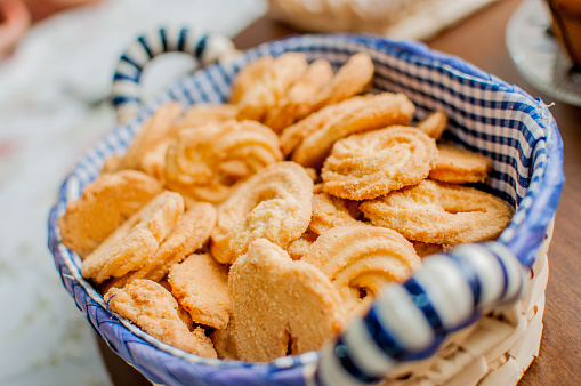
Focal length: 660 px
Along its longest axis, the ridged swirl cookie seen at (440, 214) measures 5.7 centimetres.
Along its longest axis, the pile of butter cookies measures 16.7 centimetres.
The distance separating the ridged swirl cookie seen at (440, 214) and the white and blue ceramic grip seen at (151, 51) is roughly 20.3 centimetres.
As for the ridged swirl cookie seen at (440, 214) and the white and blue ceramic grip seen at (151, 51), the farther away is the white and blue ceramic grip.
